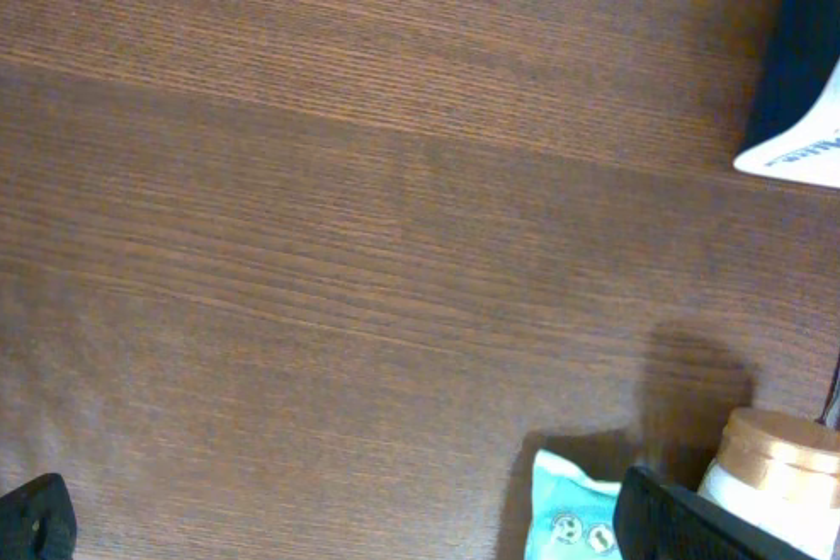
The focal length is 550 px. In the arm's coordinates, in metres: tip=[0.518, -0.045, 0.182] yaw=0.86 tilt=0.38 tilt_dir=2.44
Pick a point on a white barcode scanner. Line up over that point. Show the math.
White barcode scanner: pixel (817, 142)
Where the gripper would land: (347, 343)
Gap right in the image ≈ 0.194 m
Gap up in the image ≈ 0.094 m
Image right, in the arm's axes = (cos(yaw), sin(yaw)) = (cos(0.86), sin(0.86)) = (0.652, 0.758)
Image up, in the arm's axes = (-sin(yaw), cos(yaw)) = (-0.758, 0.652)
Move = gap right · image right + gap up · image up = 0.194 · (0.652, 0.758) + 0.094 · (-0.758, 0.652) = (0.055, 0.208) m
New position = tip + move = (0.518, -0.045) + (0.055, 0.208) = (0.573, 0.163) m
Distance to move = √(0.055² + 0.208²) = 0.215 m
Already lined up (within 0.02 m)? 0.215 ≥ 0.02, so no
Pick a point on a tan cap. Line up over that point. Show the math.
Tan cap: pixel (783, 453)
Where the gripper would land: (347, 343)
Gap right in the image ≈ 0.192 m
Gap up in the image ≈ -0.039 m
Image right, in the arm's axes = (cos(yaw), sin(yaw)) = (cos(0.86), sin(0.86)) = (0.652, 0.758)
Image up, in the arm's axes = (-sin(yaw), cos(yaw)) = (-0.758, 0.652)
Move = gap right · image right + gap up · image up = 0.192 · (0.652, 0.758) + (-0.039) · (-0.758, 0.652) = (0.155, 0.120) m
New position = tip + move = (0.518, -0.045) + (0.155, 0.120) = (0.673, 0.075) m
Distance to move = √(0.155² + 0.120²) = 0.196 m
Already lined up (within 0.02 m)? 0.196 ≥ 0.02, so no
